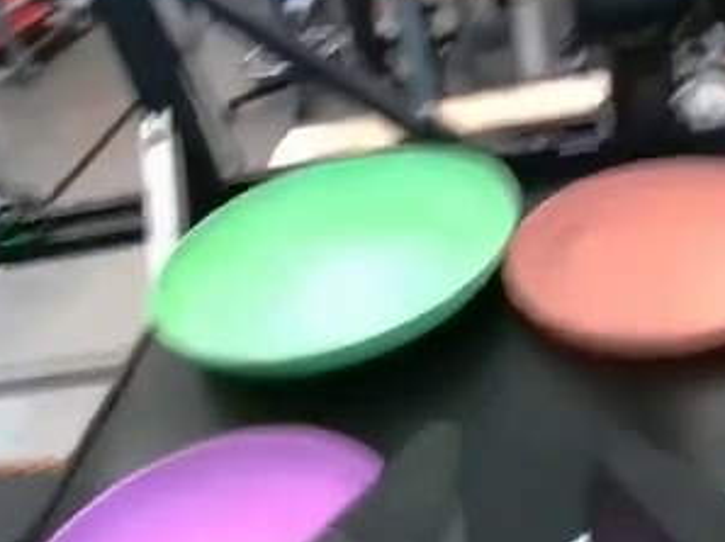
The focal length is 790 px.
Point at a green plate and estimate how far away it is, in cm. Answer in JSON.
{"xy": [336, 261], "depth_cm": 57.0}
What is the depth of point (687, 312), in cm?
43.9
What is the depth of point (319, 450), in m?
0.394
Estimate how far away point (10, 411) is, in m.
2.082
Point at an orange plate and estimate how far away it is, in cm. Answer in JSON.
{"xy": [672, 249], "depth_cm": 49.0}
